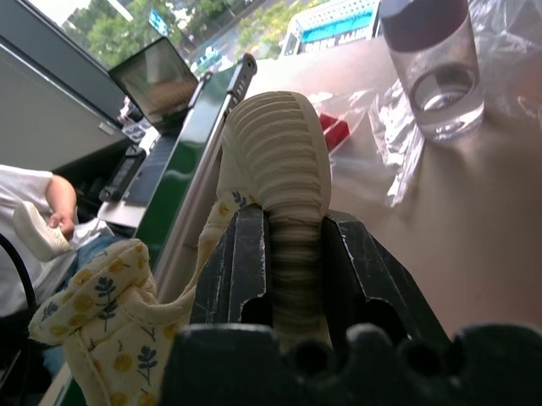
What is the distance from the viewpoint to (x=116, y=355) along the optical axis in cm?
13.3

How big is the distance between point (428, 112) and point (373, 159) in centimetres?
6.2

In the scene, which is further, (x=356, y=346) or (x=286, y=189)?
(x=286, y=189)

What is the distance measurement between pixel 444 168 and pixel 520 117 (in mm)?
62

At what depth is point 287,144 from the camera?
94mm

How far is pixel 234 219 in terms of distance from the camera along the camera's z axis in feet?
0.279

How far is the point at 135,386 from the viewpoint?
0.133 meters

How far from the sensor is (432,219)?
258mm

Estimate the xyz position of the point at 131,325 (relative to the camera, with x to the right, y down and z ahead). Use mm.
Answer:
(-55, 48, 134)

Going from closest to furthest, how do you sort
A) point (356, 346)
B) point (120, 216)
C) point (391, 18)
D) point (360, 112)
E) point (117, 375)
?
point (356, 346), point (117, 375), point (391, 18), point (360, 112), point (120, 216)

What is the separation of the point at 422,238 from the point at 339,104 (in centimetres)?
18.4

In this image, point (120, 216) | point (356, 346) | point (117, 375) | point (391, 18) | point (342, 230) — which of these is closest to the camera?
point (356, 346)

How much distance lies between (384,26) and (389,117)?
108 mm

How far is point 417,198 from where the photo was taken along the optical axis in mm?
272

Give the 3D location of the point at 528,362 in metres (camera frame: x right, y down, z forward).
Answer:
(0.039, 0.024, 0.052)

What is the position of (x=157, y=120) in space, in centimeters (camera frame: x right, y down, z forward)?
(-25.9, -19.8, 77.6)

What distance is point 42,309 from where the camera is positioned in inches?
5.40

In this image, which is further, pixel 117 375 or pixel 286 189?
pixel 117 375

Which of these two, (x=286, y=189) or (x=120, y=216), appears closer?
(x=286, y=189)

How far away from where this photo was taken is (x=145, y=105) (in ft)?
2.486

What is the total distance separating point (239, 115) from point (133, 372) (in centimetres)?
10.8

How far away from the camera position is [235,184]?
0.358ft

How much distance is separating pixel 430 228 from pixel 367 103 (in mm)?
156
